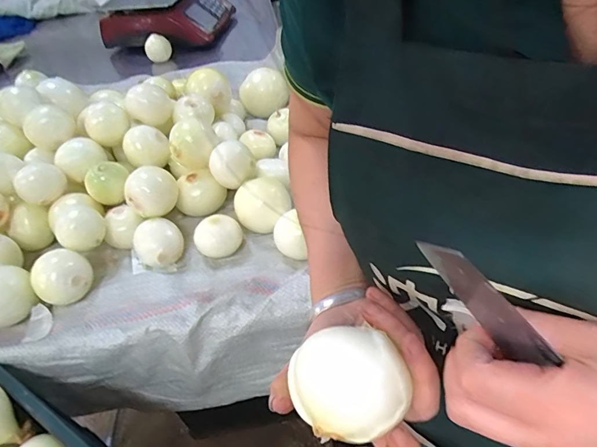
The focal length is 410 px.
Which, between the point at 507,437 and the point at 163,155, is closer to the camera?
the point at 507,437

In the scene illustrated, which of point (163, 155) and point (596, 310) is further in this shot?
point (163, 155)

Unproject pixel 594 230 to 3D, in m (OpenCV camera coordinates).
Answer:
(0.135, 0.003, 0.185)

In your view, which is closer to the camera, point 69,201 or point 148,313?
point 148,313

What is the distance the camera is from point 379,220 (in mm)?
271

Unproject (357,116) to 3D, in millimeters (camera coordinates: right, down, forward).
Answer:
(35, -64, 244)

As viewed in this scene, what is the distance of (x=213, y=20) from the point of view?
1313 mm

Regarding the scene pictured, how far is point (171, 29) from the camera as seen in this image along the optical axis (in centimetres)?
121.6

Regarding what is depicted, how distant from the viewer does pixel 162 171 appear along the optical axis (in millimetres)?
626

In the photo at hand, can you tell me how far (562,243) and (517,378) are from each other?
0.222ft

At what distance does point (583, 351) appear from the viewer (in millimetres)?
190

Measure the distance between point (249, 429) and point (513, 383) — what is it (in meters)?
1.21

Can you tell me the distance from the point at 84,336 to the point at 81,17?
5.746 ft

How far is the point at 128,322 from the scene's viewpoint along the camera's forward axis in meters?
0.51

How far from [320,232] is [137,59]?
102.8 cm

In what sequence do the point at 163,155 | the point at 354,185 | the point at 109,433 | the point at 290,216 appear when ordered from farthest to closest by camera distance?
the point at 109,433 → the point at 163,155 → the point at 290,216 → the point at 354,185

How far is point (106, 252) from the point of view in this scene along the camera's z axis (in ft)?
2.04

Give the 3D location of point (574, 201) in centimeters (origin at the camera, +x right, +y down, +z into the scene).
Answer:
(12.8, -1.0, 18.9)

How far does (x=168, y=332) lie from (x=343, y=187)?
0.30 meters

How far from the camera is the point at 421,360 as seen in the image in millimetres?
235

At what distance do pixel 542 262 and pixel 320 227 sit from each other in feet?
0.70

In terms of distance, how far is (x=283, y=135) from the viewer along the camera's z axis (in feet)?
2.66

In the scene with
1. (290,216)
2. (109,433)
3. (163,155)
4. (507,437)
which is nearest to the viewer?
(507,437)
